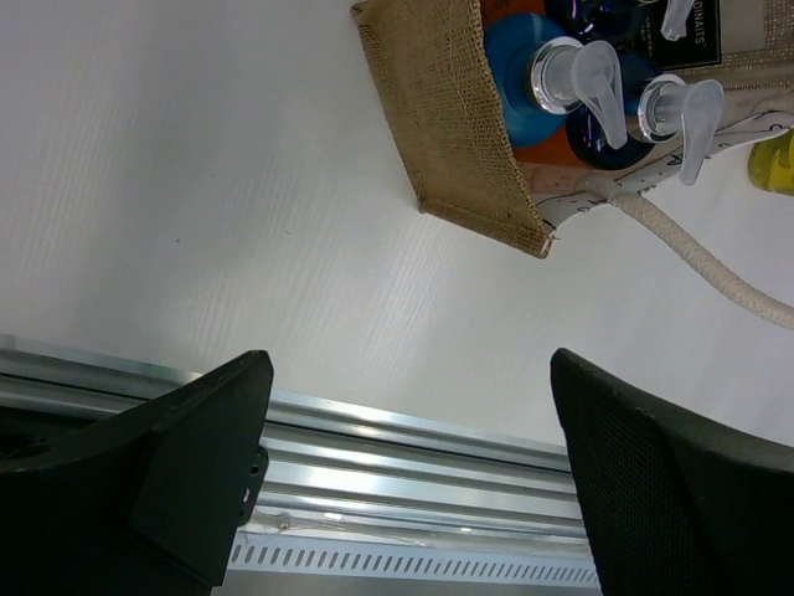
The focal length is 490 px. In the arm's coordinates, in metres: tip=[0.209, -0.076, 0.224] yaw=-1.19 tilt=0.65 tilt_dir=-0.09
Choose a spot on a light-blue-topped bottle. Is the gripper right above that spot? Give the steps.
Light-blue-topped bottle: at (547, 73)
Spot straight below the gripper: (310, 242)
Offset right in the picture ≈ 0.072 m
Offset up in the picture ≈ 0.089 m
Picture right, in the arm's axes = (cos(yaw), sin(yaw)) = (cos(-1.19), sin(-1.19)) = (0.372, -0.928)
Picture up, in the arm's axes = (-sin(yaw), cos(yaw)) = (0.928, 0.372)
Move = offset right × picture right + offset up × picture up = 0.072 × (0.372, -0.928) + 0.089 × (0.928, 0.372) = (0.109, -0.034) m
New position = tip + move = (0.209, -0.076) + (0.109, -0.034) = (0.318, -0.110) m
Length of the move = √(0.109² + (-0.034)²) = 0.114 m
Lined up (within 0.02 m)? 0.114 ≥ 0.02, so no
